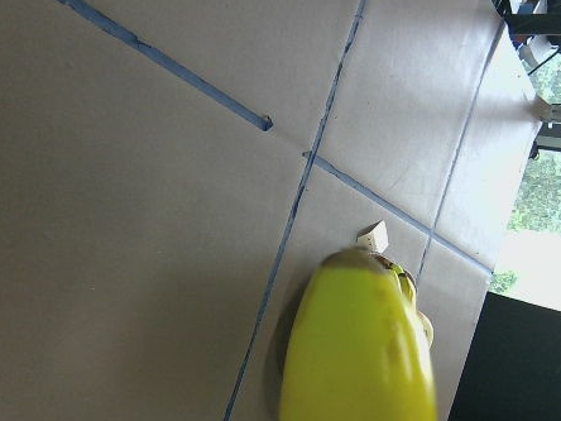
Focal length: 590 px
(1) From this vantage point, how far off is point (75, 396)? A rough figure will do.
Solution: ~19 in.
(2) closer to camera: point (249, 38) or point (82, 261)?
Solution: Point (82, 261).
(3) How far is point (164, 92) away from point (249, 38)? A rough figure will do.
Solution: ~4 in.
